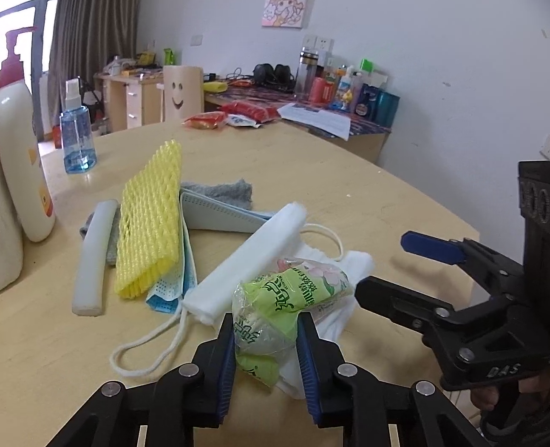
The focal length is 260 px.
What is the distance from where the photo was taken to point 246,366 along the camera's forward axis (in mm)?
103

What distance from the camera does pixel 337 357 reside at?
0.082m

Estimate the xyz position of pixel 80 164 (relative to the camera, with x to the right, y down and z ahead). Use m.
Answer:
(-0.255, -0.087, 0.272)

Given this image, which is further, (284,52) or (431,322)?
(284,52)

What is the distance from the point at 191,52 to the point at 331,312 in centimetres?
226.0

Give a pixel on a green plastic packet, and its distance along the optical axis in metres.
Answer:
(286,297), 0.111 metres

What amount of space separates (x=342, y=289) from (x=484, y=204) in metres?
1.017

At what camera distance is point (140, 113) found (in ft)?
4.522

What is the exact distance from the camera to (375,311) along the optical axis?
125 mm

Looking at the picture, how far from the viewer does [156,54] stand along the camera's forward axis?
2128 millimetres

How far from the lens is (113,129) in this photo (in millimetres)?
1983

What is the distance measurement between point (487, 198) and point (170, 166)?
3.521 feet

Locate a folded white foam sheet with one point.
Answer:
[252,263]

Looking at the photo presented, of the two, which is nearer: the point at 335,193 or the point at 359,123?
the point at 335,193

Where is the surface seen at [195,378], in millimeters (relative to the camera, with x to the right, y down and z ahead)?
(-25, 48, 68)

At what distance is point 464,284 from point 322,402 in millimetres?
259

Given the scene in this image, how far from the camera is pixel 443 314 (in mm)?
93

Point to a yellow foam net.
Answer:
(149,220)

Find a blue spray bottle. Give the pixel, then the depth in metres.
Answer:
(76, 139), 0.253 metres

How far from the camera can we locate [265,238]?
161 millimetres

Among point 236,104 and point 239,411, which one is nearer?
point 239,411

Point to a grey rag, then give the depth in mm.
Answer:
[222,191], 228 mm

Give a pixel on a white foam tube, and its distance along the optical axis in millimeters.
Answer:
(93,258), 154 millimeters
